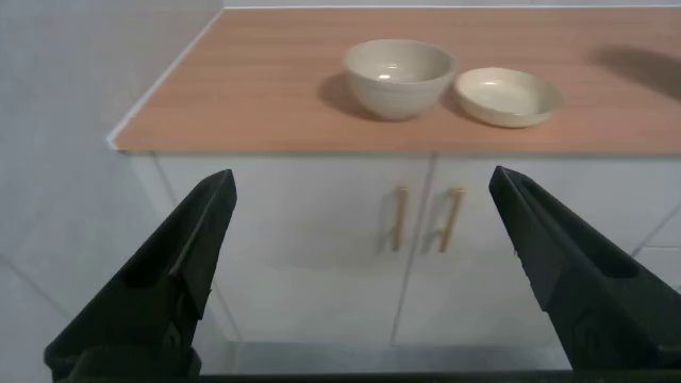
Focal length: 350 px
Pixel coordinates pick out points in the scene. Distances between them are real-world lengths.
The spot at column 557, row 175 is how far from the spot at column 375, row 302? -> 37.9 centimetres
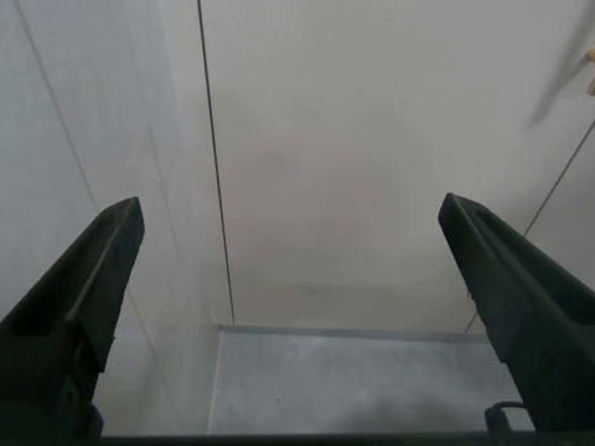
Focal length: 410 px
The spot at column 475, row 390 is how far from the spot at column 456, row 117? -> 49.5 centimetres
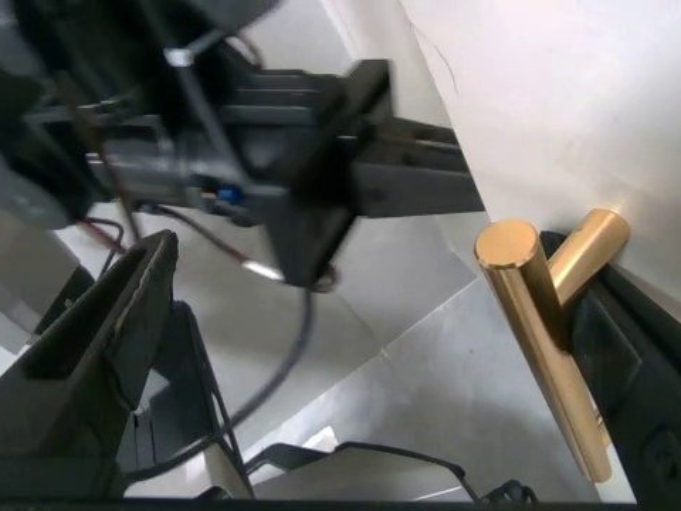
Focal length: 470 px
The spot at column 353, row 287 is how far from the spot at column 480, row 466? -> 33.3 centimetres
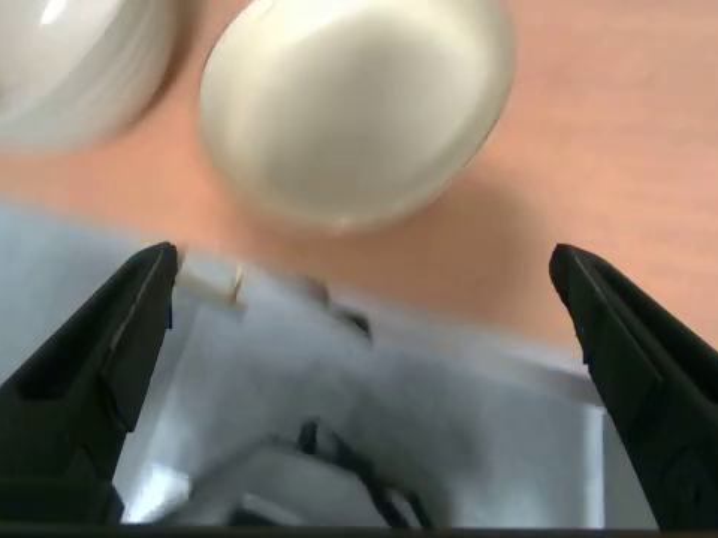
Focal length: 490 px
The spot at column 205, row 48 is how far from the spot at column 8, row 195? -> 13.7 centimetres
